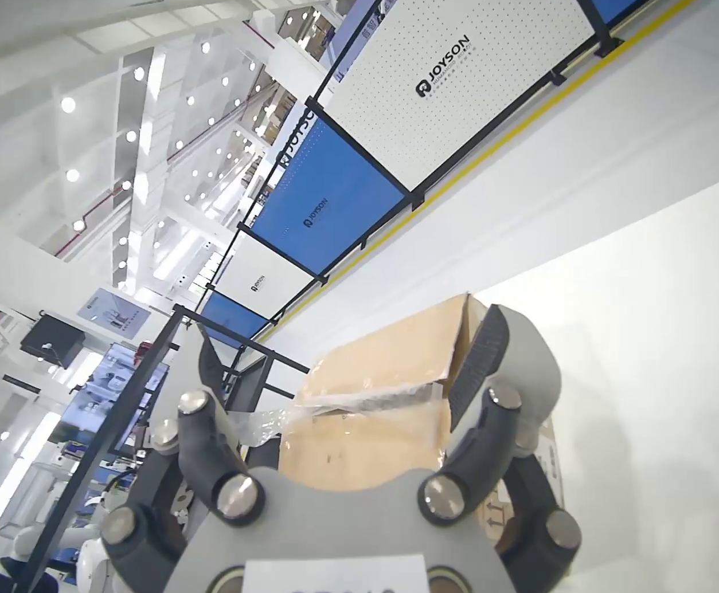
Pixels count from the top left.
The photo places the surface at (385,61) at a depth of 1.74 metres.
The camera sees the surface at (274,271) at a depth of 3.49 metres.
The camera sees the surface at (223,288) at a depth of 3.86 metres.
